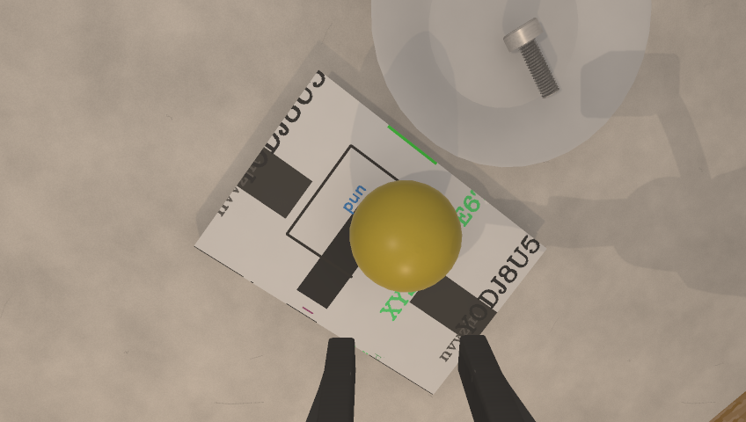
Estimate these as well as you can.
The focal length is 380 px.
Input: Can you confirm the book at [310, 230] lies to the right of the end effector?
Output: No.
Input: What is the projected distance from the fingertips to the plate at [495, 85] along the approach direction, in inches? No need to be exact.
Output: Approx. 7 inches.
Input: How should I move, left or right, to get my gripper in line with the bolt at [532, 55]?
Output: My answer: right.
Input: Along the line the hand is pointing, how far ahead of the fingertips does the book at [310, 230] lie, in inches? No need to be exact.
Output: 6 inches more.
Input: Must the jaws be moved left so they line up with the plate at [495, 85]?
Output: No.
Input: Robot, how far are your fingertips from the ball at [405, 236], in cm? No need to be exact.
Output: 9 centimetres, roughly.
